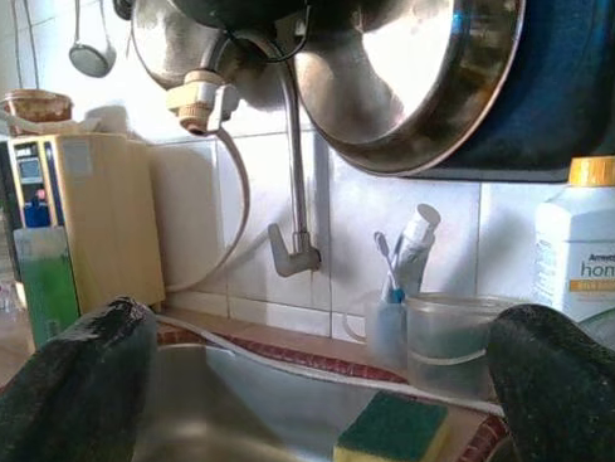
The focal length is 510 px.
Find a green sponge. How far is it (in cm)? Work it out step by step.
Pixel: (391, 446)
Opposite edges: (349, 427), (438, 453)
Span in pixels = √((438 − 349)² + (453 − 427)²) = 93 px
Real span ≈ 7.0 cm
Depth = focal length × real span ÷ span in pixels = 510 × 7.0 ÷ 93 = 38.4 cm
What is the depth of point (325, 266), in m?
0.664
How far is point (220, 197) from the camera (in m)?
0.745
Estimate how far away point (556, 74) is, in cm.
42.2
